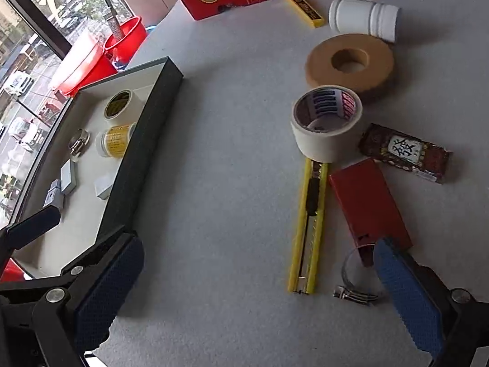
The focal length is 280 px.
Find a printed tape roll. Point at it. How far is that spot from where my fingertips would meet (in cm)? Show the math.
Where the fingertips would meet: pixel (260, 232), depth: about 12.9 cm
Printed tape roll: pixel (326, 117), depth: about 21.8 cm
Forward = object depth - fingertip depth = 21.8 - 12.9 = 8.9 cm
Right of the fingertips: about 5.4 cm
Down from the fingertips: about -6.8 cm
Total distance = sqrt(forward^2 + right^2 + down^2) = sqrt(8.9^2 + 5.4^2 + (-6.8)^2) = 12.4 cm
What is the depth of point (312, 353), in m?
0.138
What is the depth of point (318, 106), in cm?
20.9
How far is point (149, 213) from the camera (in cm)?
24.0
